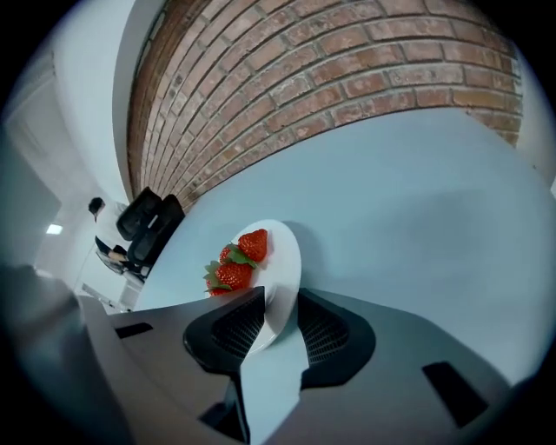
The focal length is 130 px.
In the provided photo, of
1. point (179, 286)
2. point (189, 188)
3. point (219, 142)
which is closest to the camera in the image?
point (179, 286)

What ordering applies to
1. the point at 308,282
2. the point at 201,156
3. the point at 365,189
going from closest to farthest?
1. the point at 308,282
2. the point at 365,189
3. the point at 201,156

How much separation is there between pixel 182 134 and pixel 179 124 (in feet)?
0.154

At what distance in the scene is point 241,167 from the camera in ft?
1.709

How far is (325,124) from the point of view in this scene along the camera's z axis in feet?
1.005

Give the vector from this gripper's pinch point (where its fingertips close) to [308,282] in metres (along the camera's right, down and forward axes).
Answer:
(0.036, 0.007, 0.013)

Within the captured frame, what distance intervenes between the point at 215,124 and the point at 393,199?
0.555 m

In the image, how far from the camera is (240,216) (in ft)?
0.933

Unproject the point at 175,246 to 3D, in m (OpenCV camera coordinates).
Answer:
(-0.436, 0.107, 0.468)

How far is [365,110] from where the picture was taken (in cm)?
23.8

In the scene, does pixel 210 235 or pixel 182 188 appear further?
pixel 182 188

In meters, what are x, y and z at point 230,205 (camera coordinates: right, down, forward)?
(-0.137, -0.045, 0.359)

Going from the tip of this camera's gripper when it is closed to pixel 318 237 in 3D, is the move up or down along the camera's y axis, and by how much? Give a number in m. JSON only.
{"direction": "up", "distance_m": 0.034}

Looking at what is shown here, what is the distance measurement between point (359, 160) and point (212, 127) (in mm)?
502

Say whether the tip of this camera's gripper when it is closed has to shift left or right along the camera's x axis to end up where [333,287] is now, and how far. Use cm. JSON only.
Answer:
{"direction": "right", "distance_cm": 5.5}

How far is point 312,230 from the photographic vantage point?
155 mm

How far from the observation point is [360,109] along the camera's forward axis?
24.1cm

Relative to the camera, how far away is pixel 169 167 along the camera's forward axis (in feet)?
2.138

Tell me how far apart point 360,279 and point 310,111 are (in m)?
0.398

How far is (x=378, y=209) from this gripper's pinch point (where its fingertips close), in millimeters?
132

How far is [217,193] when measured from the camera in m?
0.548

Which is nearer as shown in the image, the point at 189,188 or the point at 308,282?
the point at 308,282

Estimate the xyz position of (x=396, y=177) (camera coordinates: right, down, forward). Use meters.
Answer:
(0.146, -0.054, 0.125)

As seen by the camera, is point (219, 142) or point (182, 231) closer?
point (219, 142)

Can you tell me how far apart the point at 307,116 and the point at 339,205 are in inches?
12.18

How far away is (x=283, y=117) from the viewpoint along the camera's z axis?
324 millimetres

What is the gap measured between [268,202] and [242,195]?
0.127m
